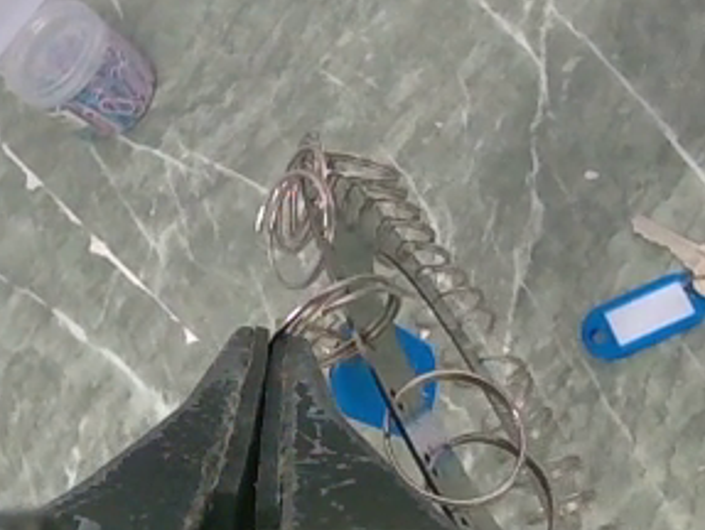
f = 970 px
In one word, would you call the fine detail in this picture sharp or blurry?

Blurry

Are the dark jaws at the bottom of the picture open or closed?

The jaws are closed or very nearly closed, with their tips together.

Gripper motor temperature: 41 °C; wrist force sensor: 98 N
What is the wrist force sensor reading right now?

98 N

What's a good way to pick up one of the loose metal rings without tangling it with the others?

Grip a single ring by its exposed edge and lift it slowly so it doesn't snag on the wire coils.

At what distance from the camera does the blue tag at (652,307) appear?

about 36.2 cm

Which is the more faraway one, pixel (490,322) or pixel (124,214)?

pixel (124,214)

